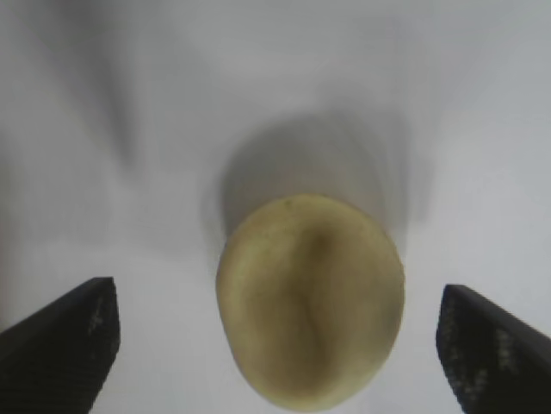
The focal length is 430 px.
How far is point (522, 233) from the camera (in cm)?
14.5
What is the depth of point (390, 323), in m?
0.129
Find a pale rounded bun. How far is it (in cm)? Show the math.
Position in the image: (311, 278)
Edge pixels: (225, 330), (402, 271)
Apparent size = √((402 − 225)² + (330 − 271)²) = 187 px
Actual size ≈ 5.7 cm
Depth = focal length × actual size ÷ apparent size = 430 × 5.7 ÷ 187 = 13.1 cm
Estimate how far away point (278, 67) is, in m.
0.135
